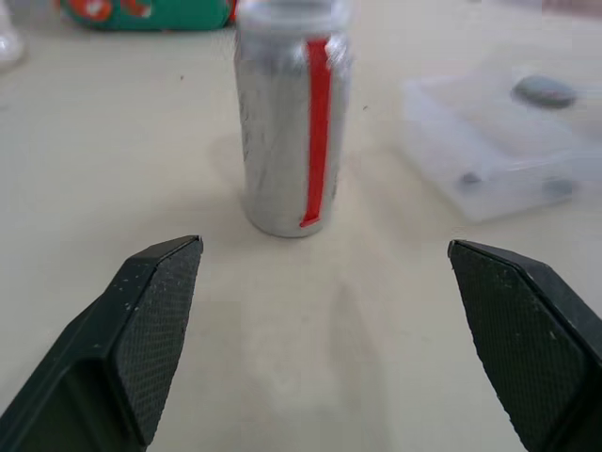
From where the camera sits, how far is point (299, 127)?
0.167 m

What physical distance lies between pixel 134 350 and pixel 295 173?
0.131 metres

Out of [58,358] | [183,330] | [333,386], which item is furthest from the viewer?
[333,386]

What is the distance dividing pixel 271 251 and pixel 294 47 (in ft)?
0.336

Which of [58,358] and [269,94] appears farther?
[269,94]

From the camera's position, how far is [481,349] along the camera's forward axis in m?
0.086

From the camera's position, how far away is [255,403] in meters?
0.143

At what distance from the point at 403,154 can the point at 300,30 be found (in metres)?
0.143

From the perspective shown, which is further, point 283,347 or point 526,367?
point 283,347

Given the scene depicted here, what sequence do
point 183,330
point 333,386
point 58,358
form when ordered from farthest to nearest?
point 333,386 > point 183,330 > point 58,358

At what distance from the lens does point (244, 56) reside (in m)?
0.160

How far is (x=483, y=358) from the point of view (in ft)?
0.278

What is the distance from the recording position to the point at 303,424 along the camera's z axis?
14.0 cm

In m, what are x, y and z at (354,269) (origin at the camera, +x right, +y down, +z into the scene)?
(0.028, 0.022, 0.193)

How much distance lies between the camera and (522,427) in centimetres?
7.0

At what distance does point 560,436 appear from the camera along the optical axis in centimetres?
6.2

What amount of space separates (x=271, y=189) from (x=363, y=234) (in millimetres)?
60

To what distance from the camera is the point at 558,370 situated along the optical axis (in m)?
0.062

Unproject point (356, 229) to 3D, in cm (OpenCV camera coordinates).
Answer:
(3.3, 0.1, 21.5)

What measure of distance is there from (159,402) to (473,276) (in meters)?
0.075

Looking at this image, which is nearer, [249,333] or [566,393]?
[566,393]

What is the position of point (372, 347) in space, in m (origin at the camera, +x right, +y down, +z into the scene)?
(0.032, 0.053, 0.161)

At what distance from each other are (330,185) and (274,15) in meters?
0.084
